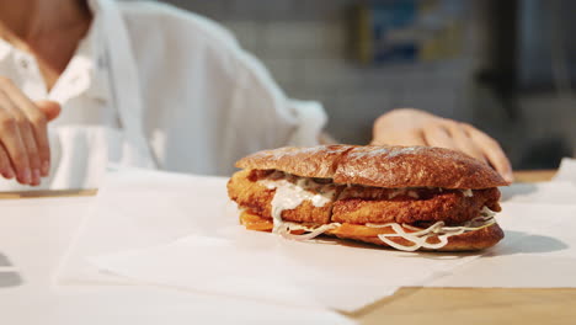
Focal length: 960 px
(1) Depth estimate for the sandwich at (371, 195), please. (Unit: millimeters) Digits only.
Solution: 717
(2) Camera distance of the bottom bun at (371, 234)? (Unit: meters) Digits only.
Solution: 0.694
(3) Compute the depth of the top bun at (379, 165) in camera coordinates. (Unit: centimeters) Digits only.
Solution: 70.0
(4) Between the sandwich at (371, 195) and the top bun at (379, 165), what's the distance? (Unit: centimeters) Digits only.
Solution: 2.8
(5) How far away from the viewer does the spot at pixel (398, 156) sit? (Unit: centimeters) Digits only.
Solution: 70.3
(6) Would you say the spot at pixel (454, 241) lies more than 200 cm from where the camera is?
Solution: No.
